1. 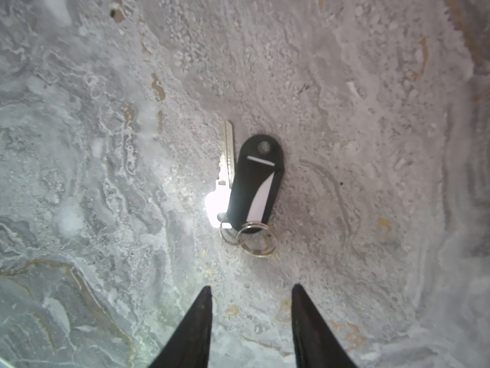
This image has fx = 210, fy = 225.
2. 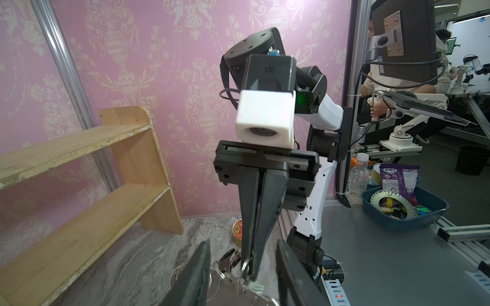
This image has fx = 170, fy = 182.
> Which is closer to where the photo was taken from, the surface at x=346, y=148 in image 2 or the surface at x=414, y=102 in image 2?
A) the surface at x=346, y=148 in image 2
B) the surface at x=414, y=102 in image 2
A
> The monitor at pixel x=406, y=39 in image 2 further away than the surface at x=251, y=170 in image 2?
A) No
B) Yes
B
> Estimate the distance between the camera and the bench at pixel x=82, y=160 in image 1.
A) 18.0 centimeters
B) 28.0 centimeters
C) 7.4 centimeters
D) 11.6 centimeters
D
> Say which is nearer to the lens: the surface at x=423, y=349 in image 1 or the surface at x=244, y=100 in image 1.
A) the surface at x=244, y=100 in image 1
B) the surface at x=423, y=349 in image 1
A
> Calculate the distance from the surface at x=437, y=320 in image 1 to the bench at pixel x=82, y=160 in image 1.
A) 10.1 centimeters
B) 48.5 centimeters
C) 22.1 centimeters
C
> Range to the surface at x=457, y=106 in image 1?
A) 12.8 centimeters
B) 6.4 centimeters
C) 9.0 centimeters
C
